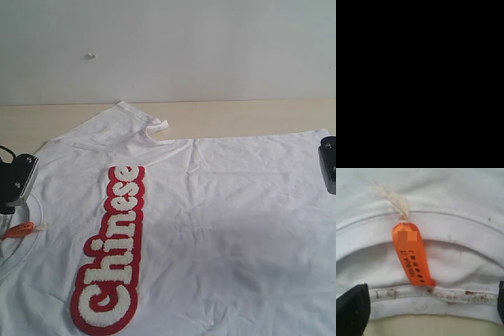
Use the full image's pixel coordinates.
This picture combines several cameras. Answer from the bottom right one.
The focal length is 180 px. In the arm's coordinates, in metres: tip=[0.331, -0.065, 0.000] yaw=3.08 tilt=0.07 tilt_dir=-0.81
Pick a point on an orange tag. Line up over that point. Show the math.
Orange tag: at (411, 253)
Where the gripper would land: (434, 288)
Gap right in the picture ≈ -0.013 m
Gap up in the picture ≈ 0.029 m
Picture right, in the arm's axes = (cos(yaw), sin(yaw)) = (cos(3.08), sin(3.08)) = (-0.998, 0.062)
Picture up, in the arm's axes = (-sin(yaw), cos(yaw)) = (-0.062, -0.998)
Move = gap right · picture right + gap up · picture up = -0.013 · (-0.998, 0.062) + 0.029 · (-0.062, -0.998) = (0.011, -0.030) m
Target = tip + move = (0.331, -0.065) + (0.011, -0.030) = (0.342, -0.095) m
Length of the move = √(0.011² + (-0.030)²) = 0.032 m
Lined up before the move (within 0.02 m)? 0.032 ≥ 0.02, so no
